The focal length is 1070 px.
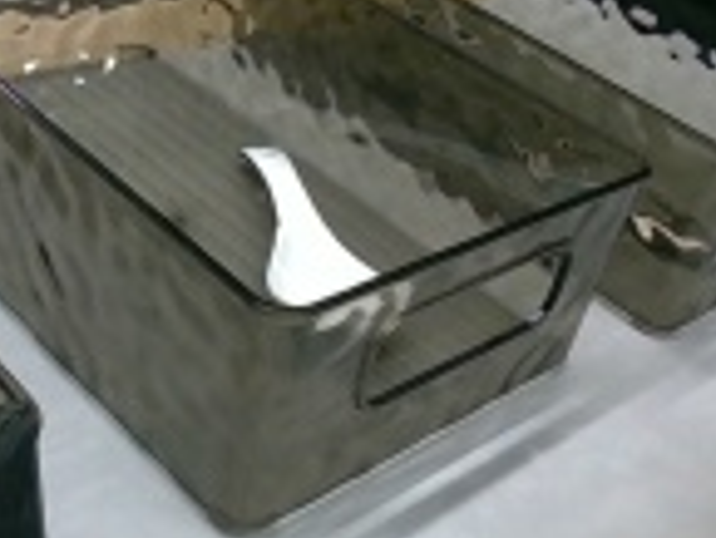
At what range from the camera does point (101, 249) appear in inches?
10.87

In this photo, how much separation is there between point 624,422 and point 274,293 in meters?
0.12

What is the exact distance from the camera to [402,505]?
0.29m

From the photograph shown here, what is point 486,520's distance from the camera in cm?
29.6

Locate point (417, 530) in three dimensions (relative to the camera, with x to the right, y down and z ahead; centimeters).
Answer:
(1.6, 7.2, 28.9)

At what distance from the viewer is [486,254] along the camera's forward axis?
0.28 m

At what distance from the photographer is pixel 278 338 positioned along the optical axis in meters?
0.24

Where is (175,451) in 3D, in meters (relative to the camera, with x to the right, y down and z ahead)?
(-0.048, 0.049, 0.280)

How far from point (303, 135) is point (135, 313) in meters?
0.18

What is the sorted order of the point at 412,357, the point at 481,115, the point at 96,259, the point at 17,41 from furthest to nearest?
the point at 17,41 → the point at 481,115 → the point at 412,357 → the point at 96,259

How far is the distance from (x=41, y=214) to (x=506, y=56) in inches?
7.33

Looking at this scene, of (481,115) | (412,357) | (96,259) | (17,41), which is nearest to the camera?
(96,259)

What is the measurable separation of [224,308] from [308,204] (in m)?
0.15

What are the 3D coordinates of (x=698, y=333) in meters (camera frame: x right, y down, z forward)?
(0.127, 0.024, 0.397)

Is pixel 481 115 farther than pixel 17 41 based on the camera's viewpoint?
No

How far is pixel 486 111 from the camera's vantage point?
365 mm

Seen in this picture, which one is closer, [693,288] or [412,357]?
[412,357]

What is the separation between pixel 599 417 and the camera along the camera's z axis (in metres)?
0.34

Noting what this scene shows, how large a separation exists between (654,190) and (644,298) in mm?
42

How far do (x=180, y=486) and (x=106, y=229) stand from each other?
7.2 cm

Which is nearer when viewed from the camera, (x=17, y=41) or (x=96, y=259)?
(x=96, y=259)

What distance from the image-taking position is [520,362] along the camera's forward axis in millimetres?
334

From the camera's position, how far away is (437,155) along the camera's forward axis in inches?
15.21
